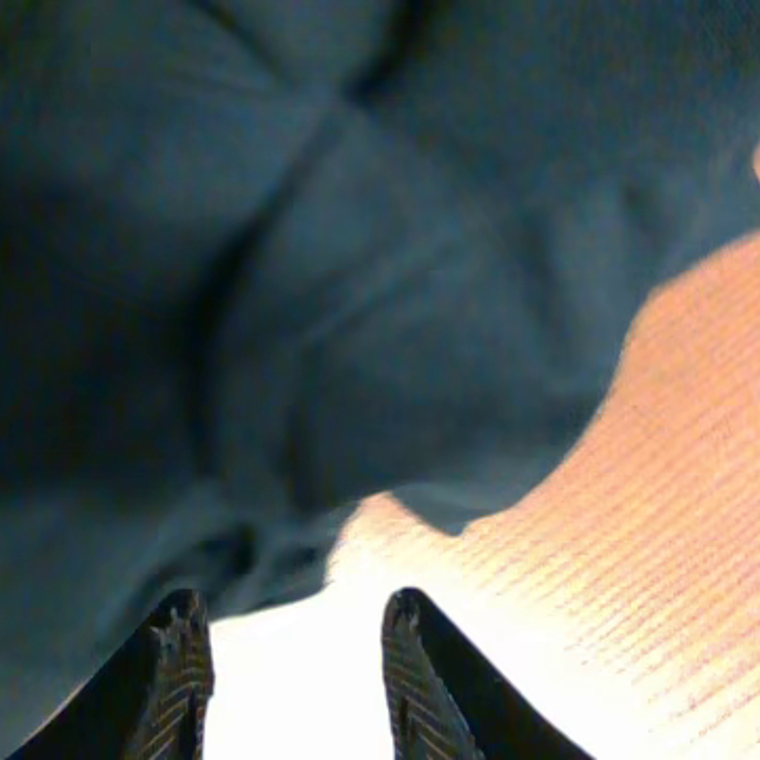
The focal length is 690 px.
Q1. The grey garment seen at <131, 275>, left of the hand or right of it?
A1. Left, I think.

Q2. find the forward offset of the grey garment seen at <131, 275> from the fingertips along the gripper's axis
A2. Around 12.5 centimeters forward.

